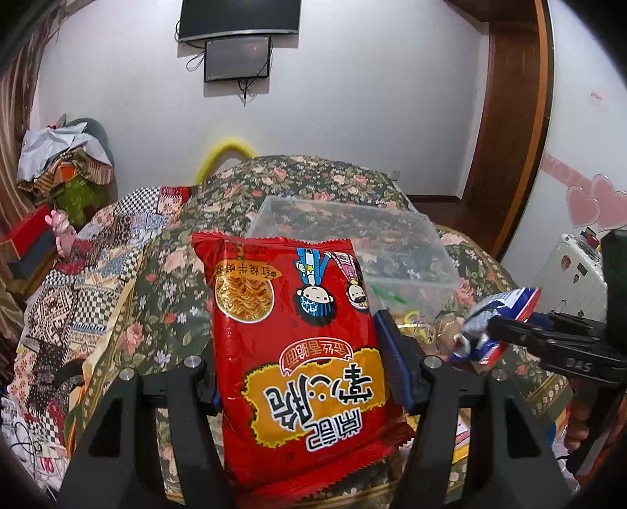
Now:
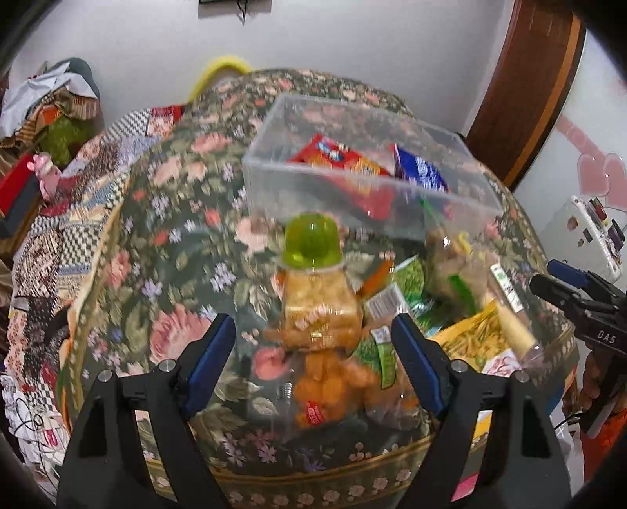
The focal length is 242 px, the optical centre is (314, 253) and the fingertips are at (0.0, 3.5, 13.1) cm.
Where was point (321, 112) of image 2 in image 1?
[312, 202]
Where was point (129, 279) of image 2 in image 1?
[142, 347]
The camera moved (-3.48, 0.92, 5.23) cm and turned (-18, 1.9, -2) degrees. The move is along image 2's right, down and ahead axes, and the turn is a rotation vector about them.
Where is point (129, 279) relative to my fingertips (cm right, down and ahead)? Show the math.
In image 1: (142, 347)
Lens distortion: too large to triangulate
Depth by eye ≈ 21.3 cm
Right of the camera ≈ -21.0 cm
Down from the camera ≈ 3.0 cm
Offset = (right, down, depth) - fingertips = (-21.0, 3.0, 21.3) - (0.0, 3.5, 13.1) = (-21.0, -0.5, 8.2) cm
Between the fingers? no
